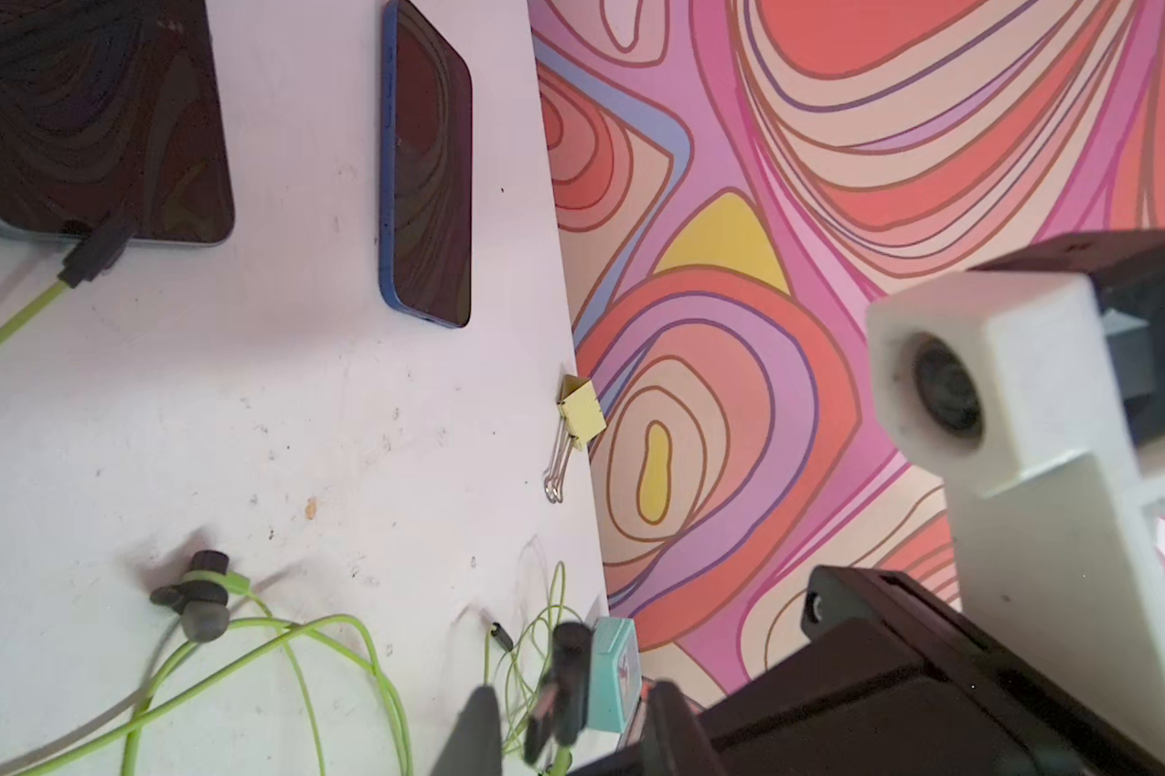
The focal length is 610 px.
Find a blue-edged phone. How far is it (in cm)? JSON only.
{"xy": [423, 160], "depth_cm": 31.1}
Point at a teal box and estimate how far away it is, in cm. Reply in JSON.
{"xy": [612, 693], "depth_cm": 46.8}
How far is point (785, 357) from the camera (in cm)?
52.4
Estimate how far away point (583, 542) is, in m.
0.50
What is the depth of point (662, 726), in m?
0.08
